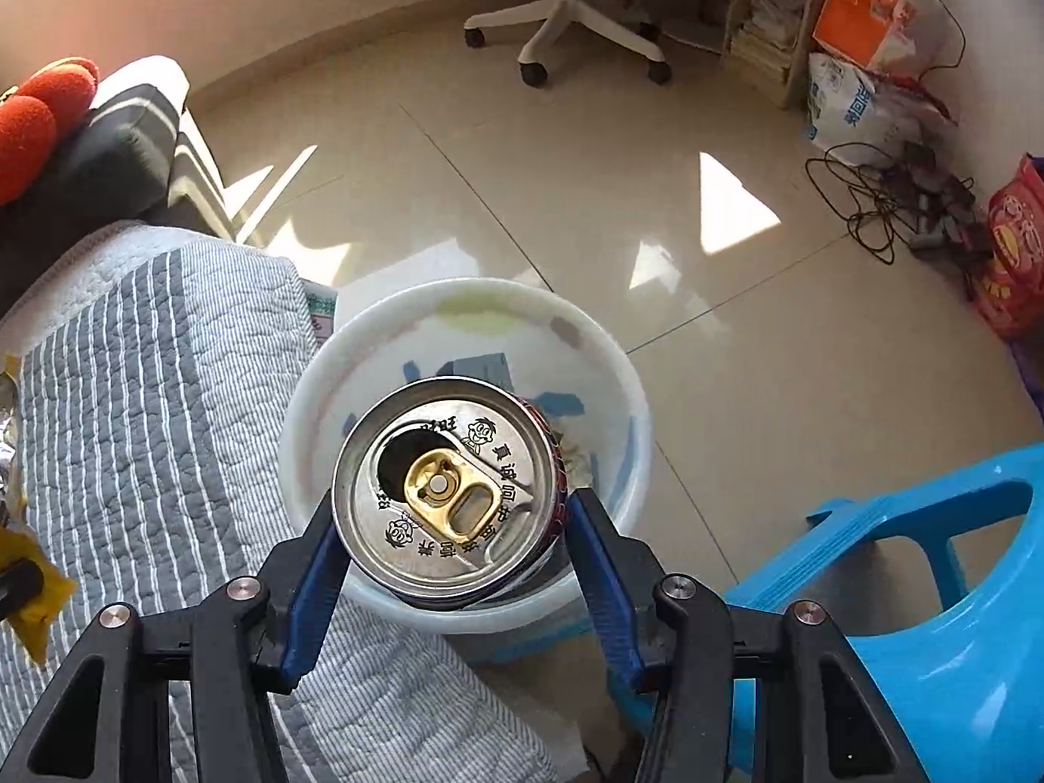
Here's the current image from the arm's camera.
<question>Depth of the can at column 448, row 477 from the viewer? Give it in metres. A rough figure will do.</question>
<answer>0.10 metres.</answer>
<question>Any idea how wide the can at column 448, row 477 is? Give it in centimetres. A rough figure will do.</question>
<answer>5 centimetres.</answer>
